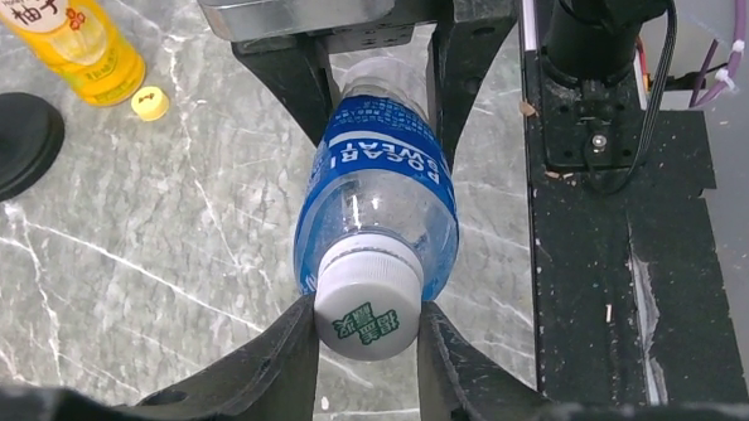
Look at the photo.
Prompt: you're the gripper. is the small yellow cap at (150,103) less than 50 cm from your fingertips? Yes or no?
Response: yes

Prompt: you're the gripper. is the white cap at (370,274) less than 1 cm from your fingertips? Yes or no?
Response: no

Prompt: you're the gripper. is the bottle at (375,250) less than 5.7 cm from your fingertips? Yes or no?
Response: yes

